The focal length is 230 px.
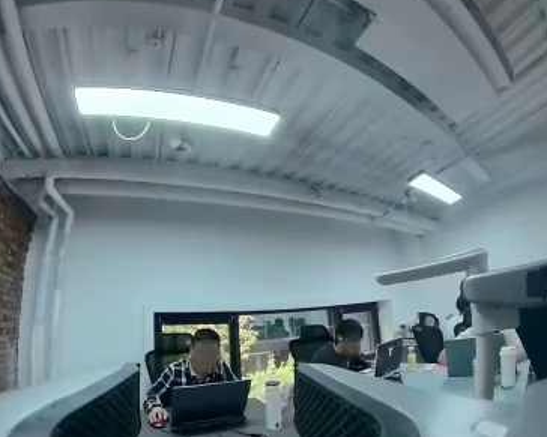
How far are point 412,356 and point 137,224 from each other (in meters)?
2.627

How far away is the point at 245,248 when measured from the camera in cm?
253.8

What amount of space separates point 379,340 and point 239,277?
2565 millimetres

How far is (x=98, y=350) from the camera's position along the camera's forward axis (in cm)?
133.4

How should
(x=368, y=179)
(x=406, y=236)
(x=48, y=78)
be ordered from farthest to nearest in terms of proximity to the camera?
(x=406, y=236) → (x=368, y=179) → (x=48, y=78)

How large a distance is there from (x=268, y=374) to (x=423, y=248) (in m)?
3.233

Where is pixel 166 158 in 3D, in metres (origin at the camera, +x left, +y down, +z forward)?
(1.081, -0.662, 2.168)

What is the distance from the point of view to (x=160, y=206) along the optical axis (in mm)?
2233

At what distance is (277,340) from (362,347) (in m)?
1.765

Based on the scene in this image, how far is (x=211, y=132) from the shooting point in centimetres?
200.7

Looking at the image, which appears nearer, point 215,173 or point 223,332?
point 215,173

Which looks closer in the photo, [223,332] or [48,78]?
[48,78]

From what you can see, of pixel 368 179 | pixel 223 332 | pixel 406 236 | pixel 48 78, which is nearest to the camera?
pixel 48 78

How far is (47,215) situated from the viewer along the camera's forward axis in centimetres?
157.4

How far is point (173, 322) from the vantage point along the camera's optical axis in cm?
191.8

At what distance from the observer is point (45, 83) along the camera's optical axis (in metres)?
1.014

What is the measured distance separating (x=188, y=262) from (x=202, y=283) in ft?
0.856

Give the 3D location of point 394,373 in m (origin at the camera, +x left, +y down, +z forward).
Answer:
(-0.875, 0.984, 1.281)

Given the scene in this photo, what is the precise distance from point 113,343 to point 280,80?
2589 mm

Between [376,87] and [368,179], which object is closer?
[376,87]

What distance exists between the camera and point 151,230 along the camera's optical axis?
2075 mm

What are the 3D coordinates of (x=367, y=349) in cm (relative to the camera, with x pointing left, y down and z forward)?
(-160.2, 200.5, 325.1)

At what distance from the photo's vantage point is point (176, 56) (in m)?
1.293
